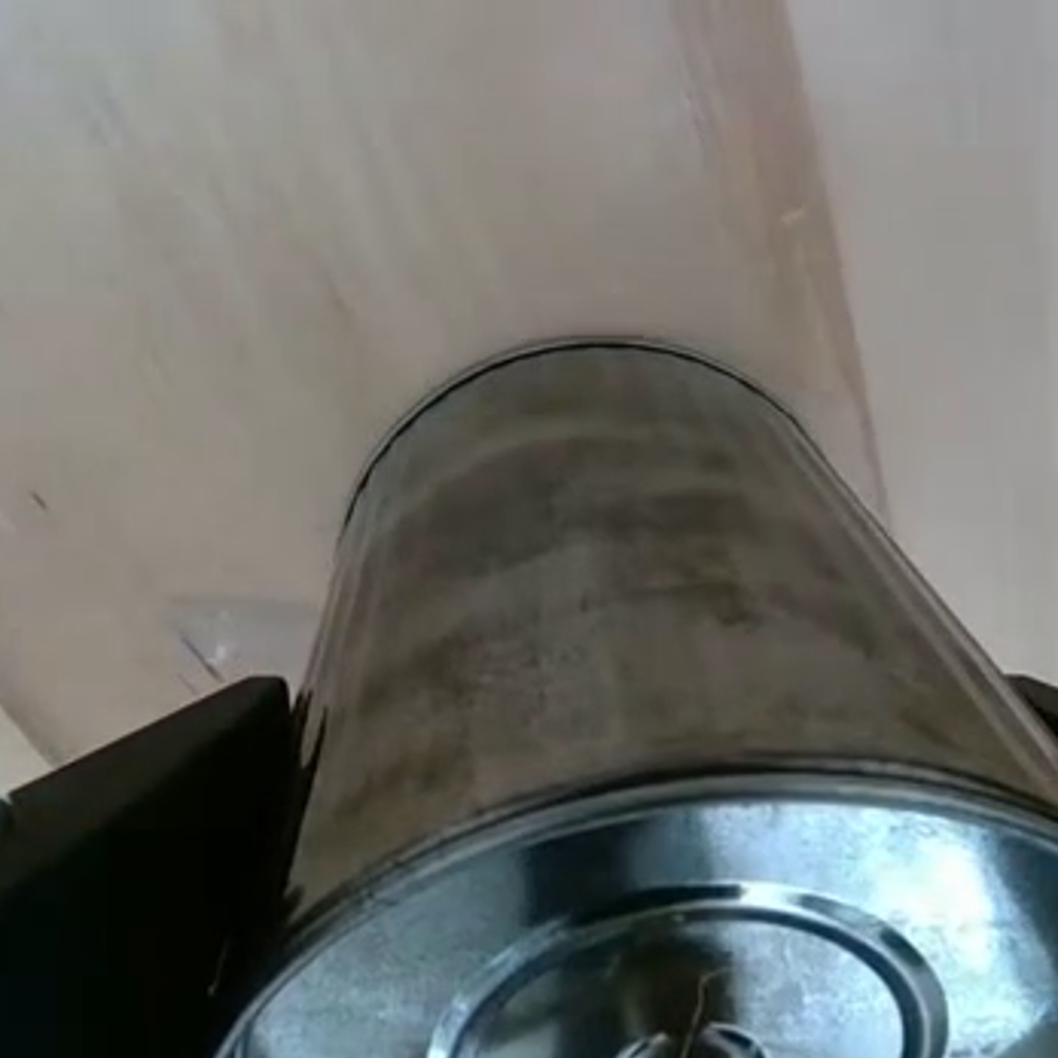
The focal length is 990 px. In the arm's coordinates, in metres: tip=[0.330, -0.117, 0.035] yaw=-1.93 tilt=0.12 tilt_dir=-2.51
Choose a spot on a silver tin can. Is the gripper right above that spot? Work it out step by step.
Silver tin can: at (718, 858)
Where the gripper would land: (645, 730)
Error right in the picture ~ -0.004 m
Error up in the picture ~ 0.018 m (measured in the arm's xy plane; from this camera angle, the point appears below the landing spot)
Picture right, in the arm's axes = (cos(yaw), sin(yaw)) = (cos(-1.93), sin(-1.93)) = (-0.352, -0.936)
Picture up, in the arm's axes = (-sin(yaw), cos(yaw)) = (0.936, -0.352)
Move = error right * picture right + error up * picture up = -0.004 * (-0.352, -0.936) + 0.018 * (0.936, -0.352) = (0.018, -0.003) m
New position = tip + move = (0.330, -0.117) + (0.018, -0.003) = (0.348, -0.120) m
Length of the move = sqrt(0.018**2 + (-0.003)**2) = 0.018 m
Lined up (within 0.02 m)? 0.018 < 0.02, so yes
